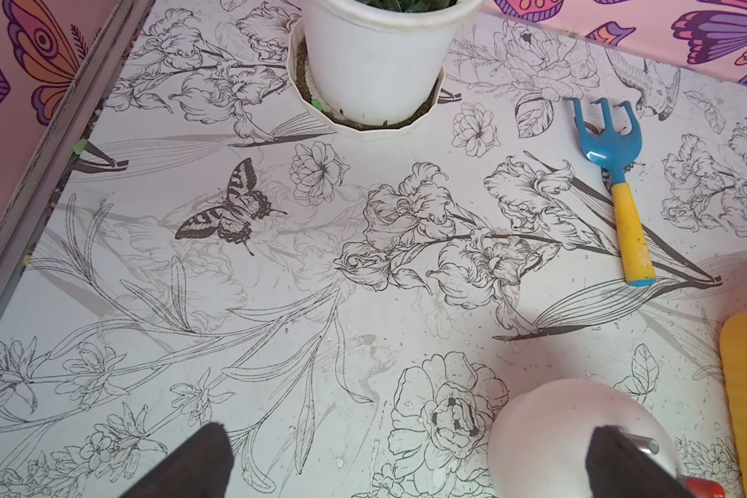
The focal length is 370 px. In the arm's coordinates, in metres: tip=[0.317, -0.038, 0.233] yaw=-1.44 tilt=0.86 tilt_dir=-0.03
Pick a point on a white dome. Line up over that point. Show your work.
White dome: pixel (545, 439)
Where the gripper would land: (361, 411)
Gap right in the picture ≈ 0.110 m
Gap up in the picture ≈ -0.013 m
Picture right, in the arm's axes = (cos(yaw), sin(yaw)) = (cos(-1.44), sin(-1.44)) = (0.130, -0.991)
Picture up, in the arm's axes = (-sin(yaw), cos(yaw)) = (0.991, 0.130)
Move = gap right × picture right + gap up × picture up = 0.110 × (0.130, -0.991) + (-0.013) × (0.991, 0.130) = (0.001, -0.111) m
Target = tip + move = (0.317, -0.038) + (0.001, -0.111) = (0.318, -0.149) m
Distance to move = √(0.001² + (-0.111)²) = 0.111 m
Lined up already (within 0.02 m)? 0.111 ≥ 0.02, so no
